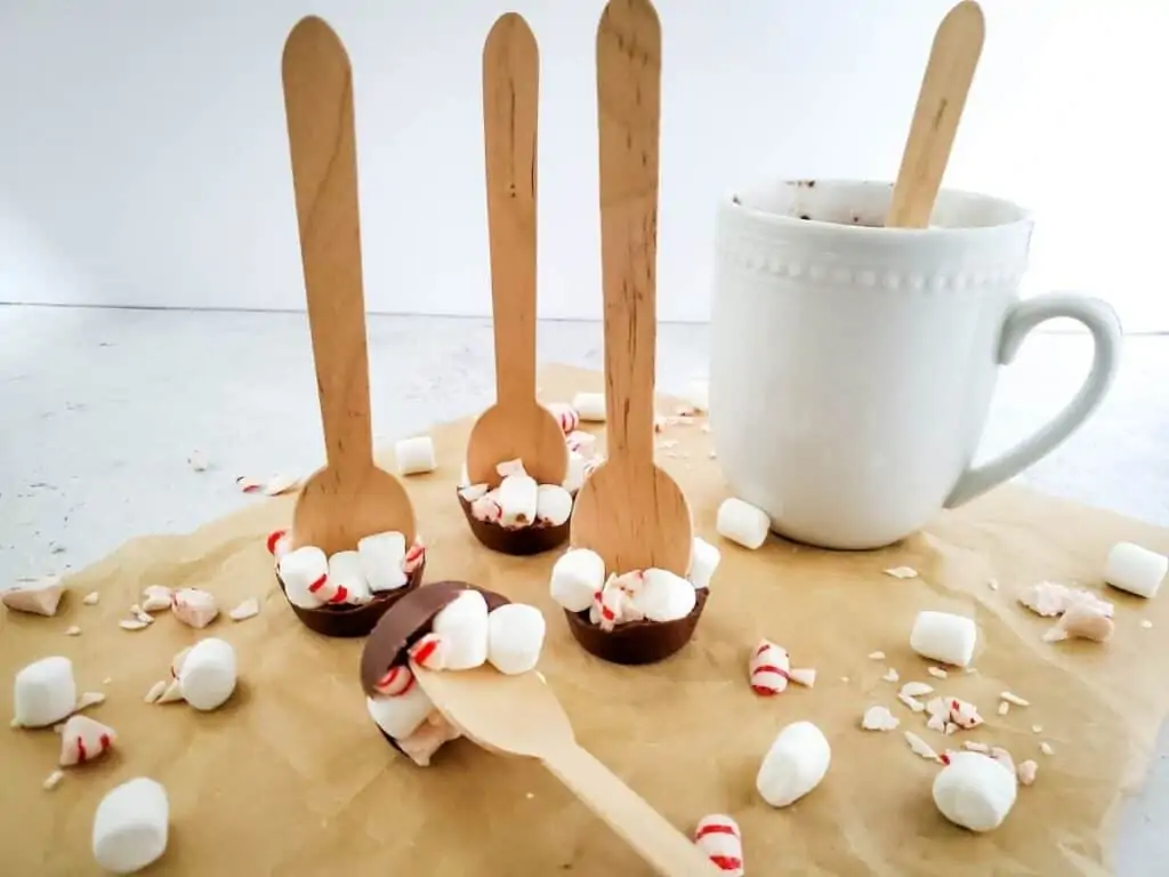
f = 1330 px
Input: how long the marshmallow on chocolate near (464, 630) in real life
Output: approx. 17 mm
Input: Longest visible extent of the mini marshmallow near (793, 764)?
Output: approx. 19 mm
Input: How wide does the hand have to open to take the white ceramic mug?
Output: approx. 94 mm
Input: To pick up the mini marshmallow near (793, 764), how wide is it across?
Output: approx. 13 mm
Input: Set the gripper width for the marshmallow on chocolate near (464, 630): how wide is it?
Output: approx. 12 mm
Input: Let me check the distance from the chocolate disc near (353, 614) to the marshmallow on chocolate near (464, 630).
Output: approx. 52 mm
